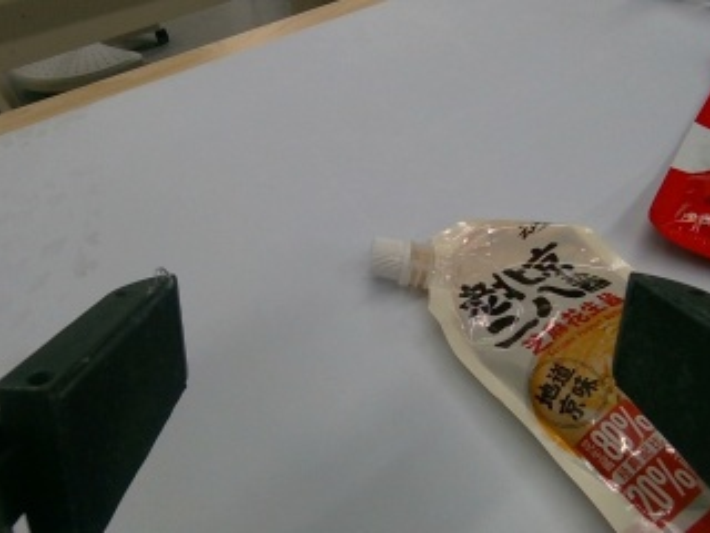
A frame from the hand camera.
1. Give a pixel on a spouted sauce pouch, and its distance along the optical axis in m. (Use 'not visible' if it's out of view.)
(544,334), 0.18 m
